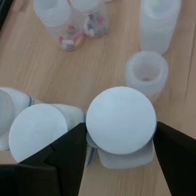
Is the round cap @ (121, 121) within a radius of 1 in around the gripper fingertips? yep
